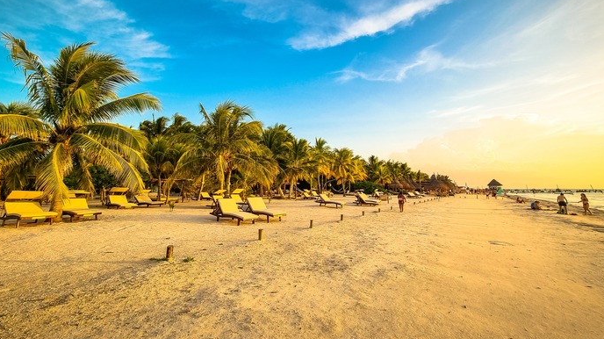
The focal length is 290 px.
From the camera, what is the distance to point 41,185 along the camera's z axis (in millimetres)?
9546

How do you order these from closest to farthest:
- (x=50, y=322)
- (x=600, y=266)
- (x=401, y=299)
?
(x=50, y=322), (x=401, y=299), (x=600, y=266)

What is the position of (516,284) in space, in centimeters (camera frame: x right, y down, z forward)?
(358, 192, 476)

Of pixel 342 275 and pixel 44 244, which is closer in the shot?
pixel 342 275

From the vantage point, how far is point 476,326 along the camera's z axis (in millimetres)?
3254

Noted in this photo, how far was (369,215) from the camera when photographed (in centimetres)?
1540

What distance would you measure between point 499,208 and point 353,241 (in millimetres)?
23602

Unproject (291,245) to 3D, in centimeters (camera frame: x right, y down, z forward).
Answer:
(-27, 193, 725)

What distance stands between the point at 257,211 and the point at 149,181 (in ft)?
52.1

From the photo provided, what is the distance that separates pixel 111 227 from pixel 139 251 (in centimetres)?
448

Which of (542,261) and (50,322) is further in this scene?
(542,261)

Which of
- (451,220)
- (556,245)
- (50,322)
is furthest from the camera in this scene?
(451,220)

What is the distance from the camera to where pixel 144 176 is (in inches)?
985

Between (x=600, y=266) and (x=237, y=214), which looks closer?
(x=600, y=266)

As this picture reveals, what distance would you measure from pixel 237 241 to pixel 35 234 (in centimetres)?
601

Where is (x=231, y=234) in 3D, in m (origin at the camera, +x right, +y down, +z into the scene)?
(-2.14, 1.97, 8.69)

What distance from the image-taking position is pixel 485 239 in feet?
29.3

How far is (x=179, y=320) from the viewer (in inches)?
127

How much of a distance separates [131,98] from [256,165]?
8.84 m

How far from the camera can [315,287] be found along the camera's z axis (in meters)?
4.34

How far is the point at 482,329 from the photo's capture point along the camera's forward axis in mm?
3178

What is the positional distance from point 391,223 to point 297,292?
899 cm

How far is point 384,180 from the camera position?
5654cm
